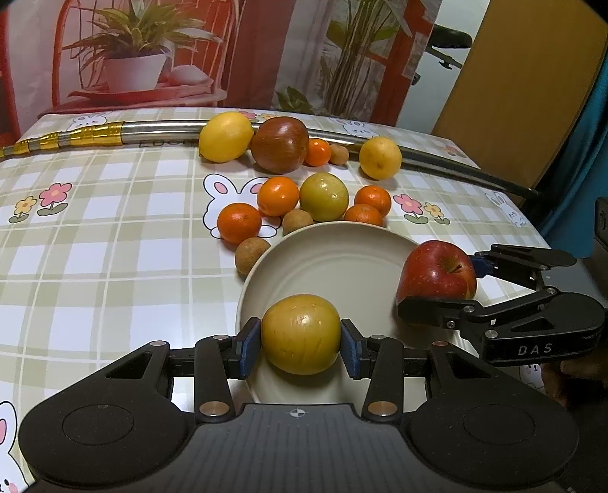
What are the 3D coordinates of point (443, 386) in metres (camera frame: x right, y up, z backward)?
(0.039, -0.038, -0.064)

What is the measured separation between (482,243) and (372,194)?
183 mm

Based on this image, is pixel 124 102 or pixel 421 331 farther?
pixel 124 102

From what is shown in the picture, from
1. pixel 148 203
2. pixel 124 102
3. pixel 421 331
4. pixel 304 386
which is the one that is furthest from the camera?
pixel 124 102

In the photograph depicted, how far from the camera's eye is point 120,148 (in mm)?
277

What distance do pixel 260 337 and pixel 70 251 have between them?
0.575ft

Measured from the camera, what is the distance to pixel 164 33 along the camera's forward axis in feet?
1.32

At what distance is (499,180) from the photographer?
47.2 cm

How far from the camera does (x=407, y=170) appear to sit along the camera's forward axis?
1.318 feet

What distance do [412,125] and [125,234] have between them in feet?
3.86

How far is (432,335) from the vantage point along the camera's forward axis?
19.9 centimetres

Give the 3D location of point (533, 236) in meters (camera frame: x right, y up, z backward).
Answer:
(0.421, 0.023, -0.394)

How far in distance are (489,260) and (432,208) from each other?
0.15 metres

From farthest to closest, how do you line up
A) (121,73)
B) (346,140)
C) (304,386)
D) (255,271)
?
(121,73)
(346,140)
(255,271)
(304,386)

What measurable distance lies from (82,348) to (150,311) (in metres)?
0.06

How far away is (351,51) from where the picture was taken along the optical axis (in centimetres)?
57.1

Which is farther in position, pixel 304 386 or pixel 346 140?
pixel 346 140

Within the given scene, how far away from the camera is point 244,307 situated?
160mm

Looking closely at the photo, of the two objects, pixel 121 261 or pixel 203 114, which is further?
pixel 203 114

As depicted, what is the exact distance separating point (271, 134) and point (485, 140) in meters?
0.57

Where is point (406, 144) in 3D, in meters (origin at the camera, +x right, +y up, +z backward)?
(0.196, 0.197, -0.493)

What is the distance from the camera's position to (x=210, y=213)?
0.24m

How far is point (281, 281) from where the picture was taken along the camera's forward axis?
0.650 ft
